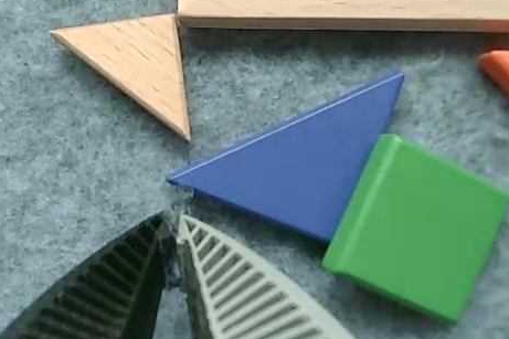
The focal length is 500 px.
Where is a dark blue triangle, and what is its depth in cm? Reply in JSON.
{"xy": [294, 173], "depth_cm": 12.6}
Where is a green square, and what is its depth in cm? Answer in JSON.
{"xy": [414, 239], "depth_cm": 11.8}
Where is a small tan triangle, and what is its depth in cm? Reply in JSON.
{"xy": [134, 52], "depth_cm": 13.3}
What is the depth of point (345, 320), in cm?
13.1
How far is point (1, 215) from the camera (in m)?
0.14
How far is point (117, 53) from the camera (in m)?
0.13
